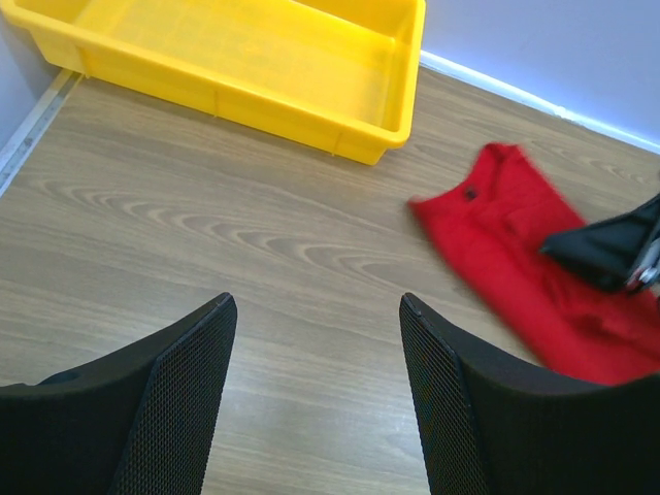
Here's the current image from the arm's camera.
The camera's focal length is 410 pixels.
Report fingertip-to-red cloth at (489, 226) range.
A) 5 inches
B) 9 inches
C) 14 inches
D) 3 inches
C)
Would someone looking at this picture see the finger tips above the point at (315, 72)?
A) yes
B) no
B)
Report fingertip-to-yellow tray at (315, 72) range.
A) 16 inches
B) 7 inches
A)
